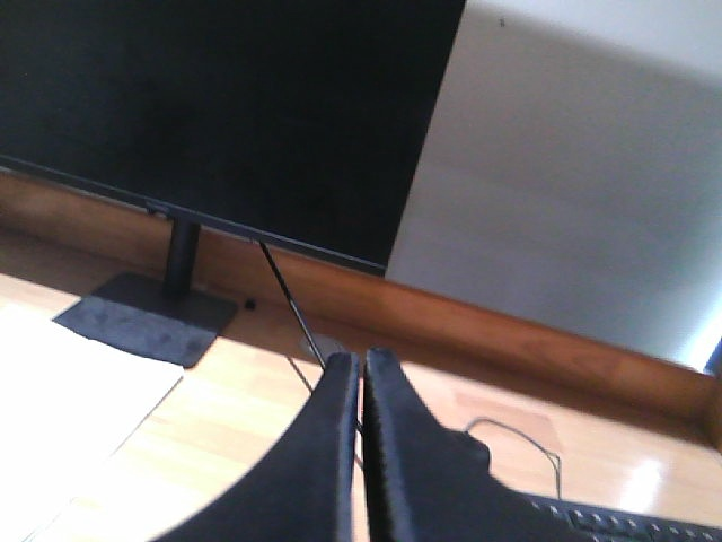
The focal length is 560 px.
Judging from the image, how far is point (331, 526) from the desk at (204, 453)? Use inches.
about 20.5 inches

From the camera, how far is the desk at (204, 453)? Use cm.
about 53.1 centimetres

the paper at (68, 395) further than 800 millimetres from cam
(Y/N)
N

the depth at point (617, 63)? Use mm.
about 1266 millimetres

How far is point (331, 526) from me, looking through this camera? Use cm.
about 5.9 centimetres

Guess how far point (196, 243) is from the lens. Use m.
about 0.773 metres

